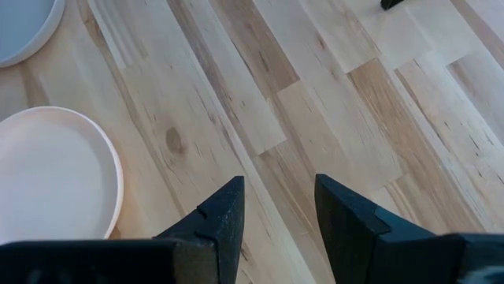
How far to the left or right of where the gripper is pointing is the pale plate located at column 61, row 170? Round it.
0.23 m to the left
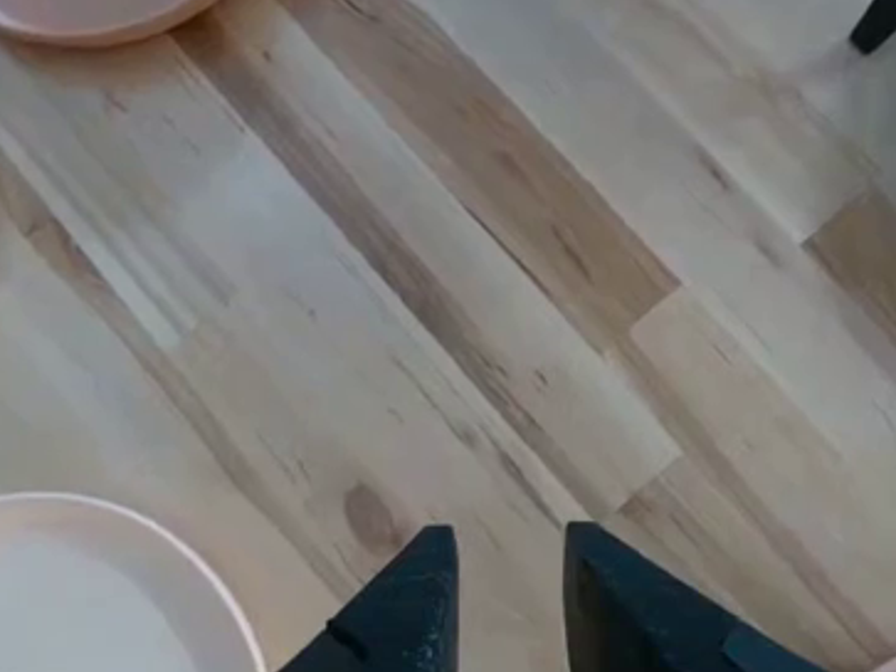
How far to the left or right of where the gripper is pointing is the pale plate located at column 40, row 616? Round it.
0.17 m to the left
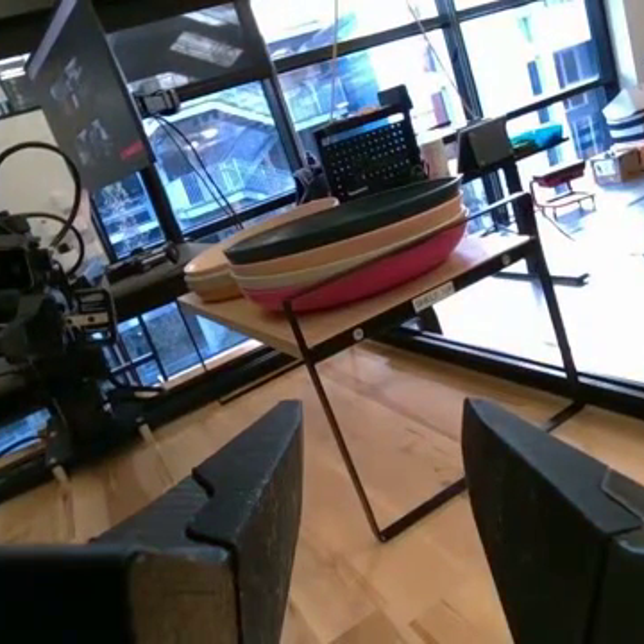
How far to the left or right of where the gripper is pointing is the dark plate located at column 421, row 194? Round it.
0.05 m to the right
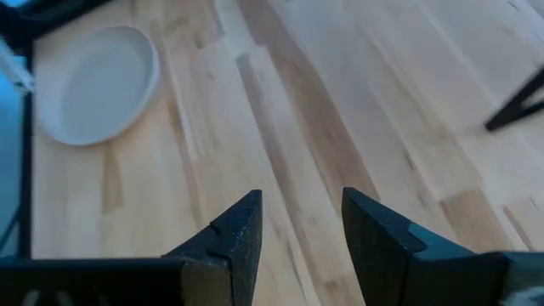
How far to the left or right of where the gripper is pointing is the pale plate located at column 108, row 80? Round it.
0.26 m to the left
